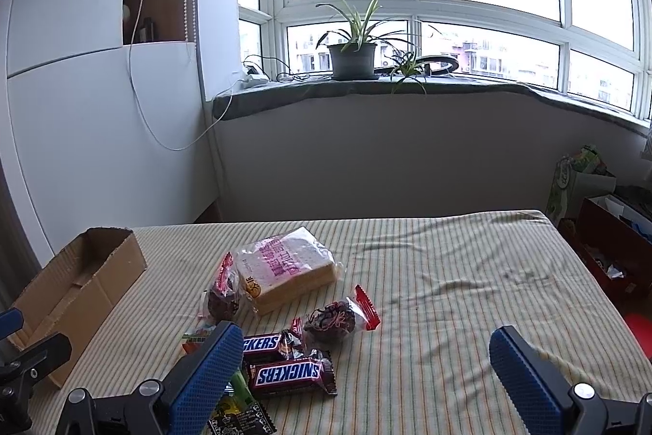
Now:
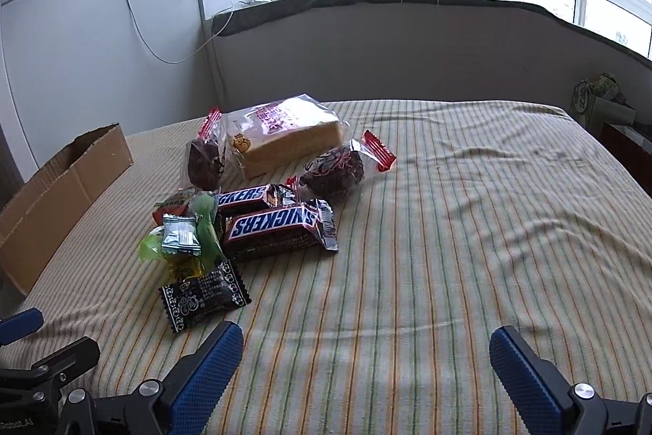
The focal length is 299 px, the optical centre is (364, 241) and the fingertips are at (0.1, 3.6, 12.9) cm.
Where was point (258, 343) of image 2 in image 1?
out of view
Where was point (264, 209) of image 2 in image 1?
[279, 360]
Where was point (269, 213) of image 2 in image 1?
[285, 366]
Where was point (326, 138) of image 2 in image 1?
[323, 278]
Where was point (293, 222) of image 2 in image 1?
[303, 376]
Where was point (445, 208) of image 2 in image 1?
[419, 353]
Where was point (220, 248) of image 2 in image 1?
[249, 392]
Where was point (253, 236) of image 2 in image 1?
[274, 384]
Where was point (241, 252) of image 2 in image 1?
[265, 394]
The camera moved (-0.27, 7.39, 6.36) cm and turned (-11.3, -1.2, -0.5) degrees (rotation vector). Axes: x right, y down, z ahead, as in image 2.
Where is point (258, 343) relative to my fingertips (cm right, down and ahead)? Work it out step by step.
In image 1: out of view, so can't triangulate
Estimated depth ≈ 13.7 cm
Right of the camera ≈ -5.3 cm
Down from the camera ≈ 5.1 cm
Offset = (right, down, depth) - fingertips = (-5.3, 5.1, 13.7) - (0.1, 3.6, 12.9) = (-5.4, 1.5, 0.8) cm
Would the fingertips close on that exact spot? no
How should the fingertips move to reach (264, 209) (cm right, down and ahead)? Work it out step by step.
In image 1: (279, 360)
Lens distortion: too large to triangulate
Estimated depth ≈ 19.9 cm
Right of the camera ≈ -7.0 cm
Down from the camera ≈ -2.2 cm
Offset = (right, down, depth) - fingertips = (-7.0, -2.2, 19.9) - (0.1, 3.6, 12.9) = (-7.1, -5.8, 7.0) cm
Would the fingertips close on that exact spot? no
